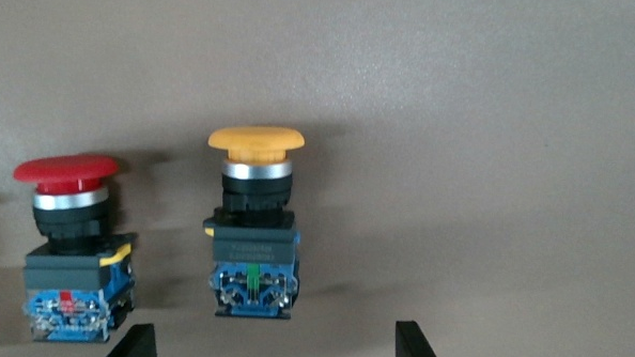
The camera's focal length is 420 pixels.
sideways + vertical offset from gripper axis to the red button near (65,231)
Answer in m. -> Left by 0.089 m; up by 0.037 m.
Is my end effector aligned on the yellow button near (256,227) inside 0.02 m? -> No.
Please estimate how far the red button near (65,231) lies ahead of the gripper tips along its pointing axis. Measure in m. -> Around 0.014 m.
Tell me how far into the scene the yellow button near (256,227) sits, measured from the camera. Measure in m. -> Around 0.169 m.
